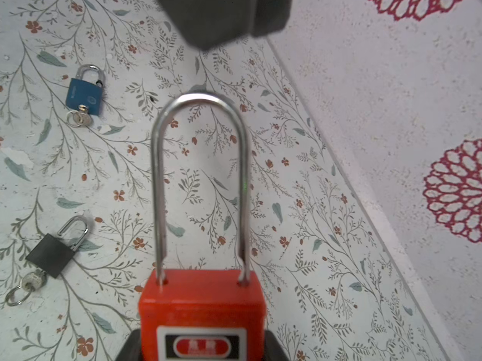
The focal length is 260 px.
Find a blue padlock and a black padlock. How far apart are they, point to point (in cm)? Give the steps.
Blue padlock: at (84, 93), depth: about 31.4 cm
Black padlock: at (51, 254), depth: about 24.2 cm
Gap across the image: about 16.9 cm
Depth gap = 31.4 - 24.2 = 7.2 cm
Distance = sqrt(gap across the image^2 + depth gap^2) = sqrt(16.9^2 + 7.2^2) = 18.4 cm
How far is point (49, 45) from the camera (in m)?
0.331
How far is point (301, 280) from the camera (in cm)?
38.2
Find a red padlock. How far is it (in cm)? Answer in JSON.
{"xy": [202, 309], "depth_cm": 7.5}
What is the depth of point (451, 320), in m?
0.494
